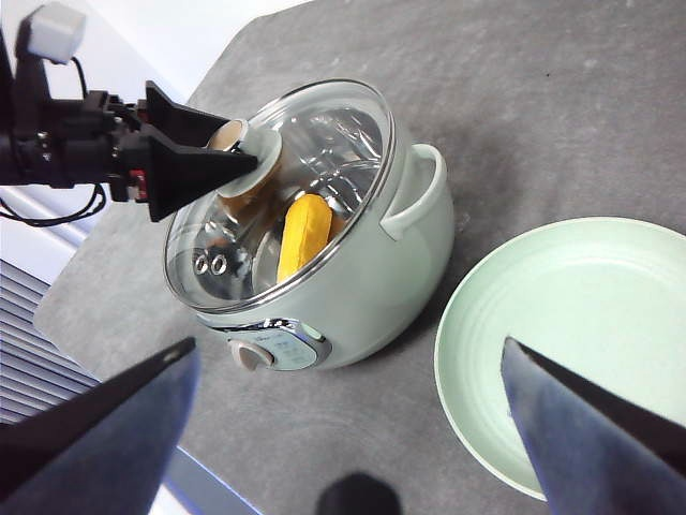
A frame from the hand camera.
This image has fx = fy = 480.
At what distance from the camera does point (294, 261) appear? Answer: 42.2 cm
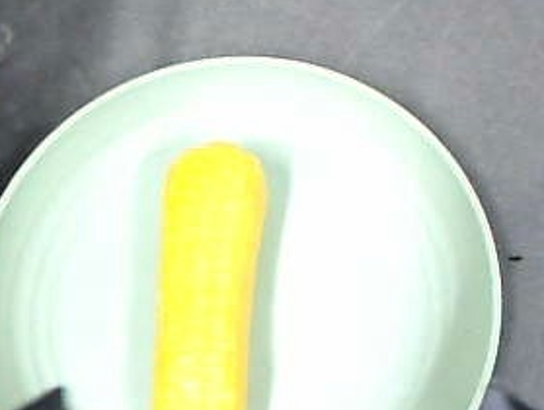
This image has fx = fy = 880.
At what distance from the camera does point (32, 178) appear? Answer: 35.4 cm
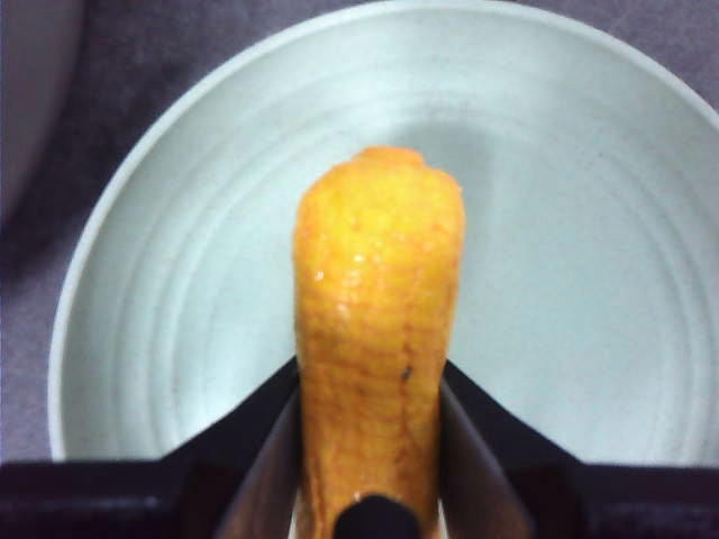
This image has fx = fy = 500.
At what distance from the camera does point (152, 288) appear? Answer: 14.2 cm
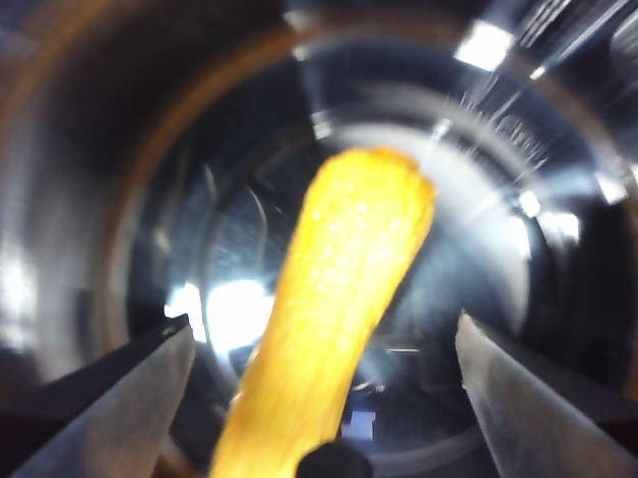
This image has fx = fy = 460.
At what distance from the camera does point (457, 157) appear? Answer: 18.7 cm
